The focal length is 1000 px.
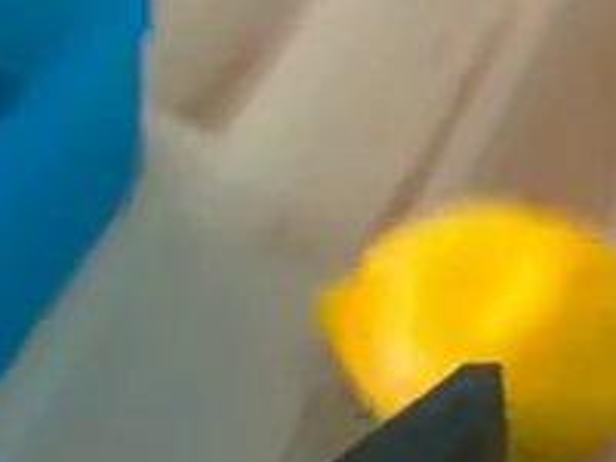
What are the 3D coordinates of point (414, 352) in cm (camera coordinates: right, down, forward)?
(1.8, 2.0, 16.9)

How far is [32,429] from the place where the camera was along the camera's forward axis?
21.2cm

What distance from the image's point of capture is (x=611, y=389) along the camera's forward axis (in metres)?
0.165

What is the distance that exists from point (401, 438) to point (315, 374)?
130mm

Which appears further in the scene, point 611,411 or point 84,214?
point 84,214

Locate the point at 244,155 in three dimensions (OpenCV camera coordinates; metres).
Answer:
(-0.013, -0.017, 0.238)

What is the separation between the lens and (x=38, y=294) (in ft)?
0.698

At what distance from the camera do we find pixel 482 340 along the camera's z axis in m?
0.165

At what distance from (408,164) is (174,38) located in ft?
0.210

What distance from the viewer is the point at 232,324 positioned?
0.220 m

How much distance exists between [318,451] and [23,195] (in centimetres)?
7.3

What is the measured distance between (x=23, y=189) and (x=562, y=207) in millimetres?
114

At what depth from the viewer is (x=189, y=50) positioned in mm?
252

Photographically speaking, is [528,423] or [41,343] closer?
[528,423]

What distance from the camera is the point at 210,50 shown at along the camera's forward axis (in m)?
0.251

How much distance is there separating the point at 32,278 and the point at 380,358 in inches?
2.85

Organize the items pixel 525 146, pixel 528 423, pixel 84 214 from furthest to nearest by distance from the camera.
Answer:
1. pixel 525 146
2. pixel 84 214
3. pixel 528 423

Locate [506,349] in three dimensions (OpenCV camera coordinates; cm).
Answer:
(3.3, 2.0, 16.4)

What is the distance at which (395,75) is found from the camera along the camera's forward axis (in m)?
0.247

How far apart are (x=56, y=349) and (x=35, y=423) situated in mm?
15

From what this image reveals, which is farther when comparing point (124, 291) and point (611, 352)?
point (124, 291)

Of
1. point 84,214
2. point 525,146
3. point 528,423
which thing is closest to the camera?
point 528,423

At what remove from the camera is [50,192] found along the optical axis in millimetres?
195
